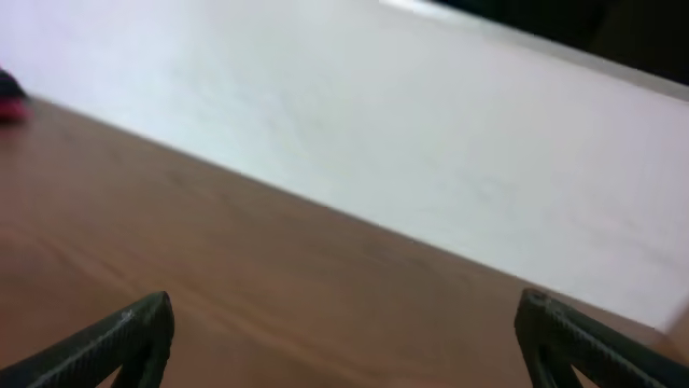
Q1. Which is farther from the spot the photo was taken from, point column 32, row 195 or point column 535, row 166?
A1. point column 535, row 166

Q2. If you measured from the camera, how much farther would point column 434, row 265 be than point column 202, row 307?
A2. approximately 22.7 cm

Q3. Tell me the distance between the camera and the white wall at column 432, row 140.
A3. approximately 57.9 cm

